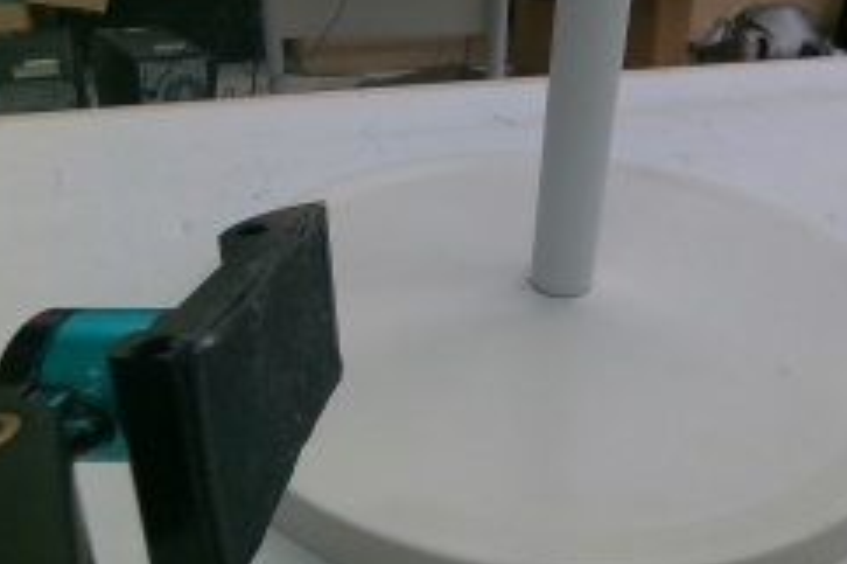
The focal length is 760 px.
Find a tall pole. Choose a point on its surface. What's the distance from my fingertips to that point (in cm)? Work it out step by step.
Where the fingertips would meet: at (605, 255), depth ≈ 11.2 cm
Tall pole: at (589, 40), depth ≈ 19.5 cm
Forward = object depth - fingertip depth = 19.5 - 11.2 = 8.3 cm
Right of the fingertips ≈ 0.4 cm
Down from the fingertips ≈ -5.0 cm
Total distance = √(forward² + right² + down²) = √(8.3² + 0.4² + (-5.0)²) = 9.7 cm
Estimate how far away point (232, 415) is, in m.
0.070
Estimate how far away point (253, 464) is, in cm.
7.4
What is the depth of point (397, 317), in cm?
21.2
